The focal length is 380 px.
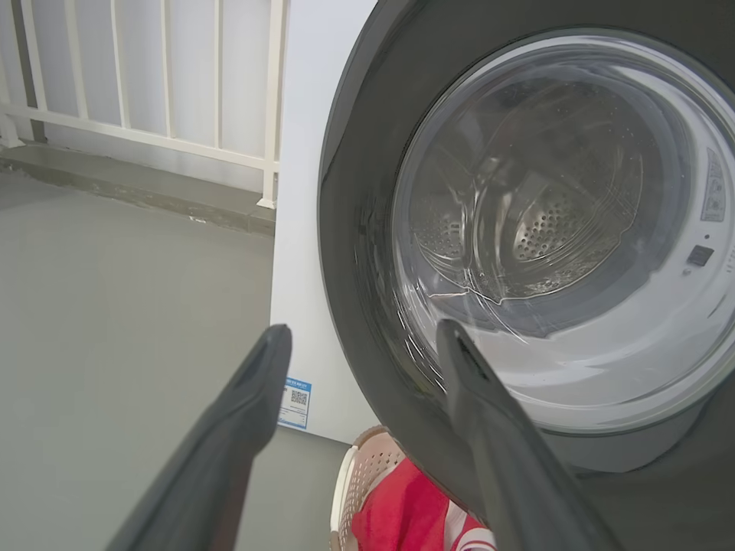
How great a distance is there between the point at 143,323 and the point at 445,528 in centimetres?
72.3

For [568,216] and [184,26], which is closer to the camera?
[568,216]

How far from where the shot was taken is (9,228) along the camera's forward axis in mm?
1074

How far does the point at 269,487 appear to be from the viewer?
0.55 meters

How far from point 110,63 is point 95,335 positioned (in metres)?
0.88

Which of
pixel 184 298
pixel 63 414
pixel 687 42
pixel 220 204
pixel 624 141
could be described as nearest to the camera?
pixel 687 42

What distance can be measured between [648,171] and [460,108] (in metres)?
0.20

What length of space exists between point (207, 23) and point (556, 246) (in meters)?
1.10

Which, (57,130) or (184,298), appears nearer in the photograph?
(184,298)

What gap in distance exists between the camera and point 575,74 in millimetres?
334

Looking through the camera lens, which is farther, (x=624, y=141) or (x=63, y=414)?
(x=63, y=414)

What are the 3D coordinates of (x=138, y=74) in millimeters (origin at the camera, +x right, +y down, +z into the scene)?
(-696, -613, 1120)

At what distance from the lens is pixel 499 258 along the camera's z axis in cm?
45.4

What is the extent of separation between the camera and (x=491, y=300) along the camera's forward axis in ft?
1.55

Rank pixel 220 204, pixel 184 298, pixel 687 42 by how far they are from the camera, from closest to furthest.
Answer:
pixel 687 42 → pixel 184 298 → pixel 220 204

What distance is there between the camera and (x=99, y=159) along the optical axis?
4.423 ft

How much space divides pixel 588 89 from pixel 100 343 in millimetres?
903

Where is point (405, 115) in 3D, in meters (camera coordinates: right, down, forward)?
(0.037, -0.153, 0.357)

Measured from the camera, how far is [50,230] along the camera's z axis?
109.8 centimetres

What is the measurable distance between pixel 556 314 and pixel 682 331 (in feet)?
0.44

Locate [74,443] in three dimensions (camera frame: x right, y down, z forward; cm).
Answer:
(-43.9, 25.3, 56.2)

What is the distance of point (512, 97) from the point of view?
360mm

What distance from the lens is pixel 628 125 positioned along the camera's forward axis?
0.35m
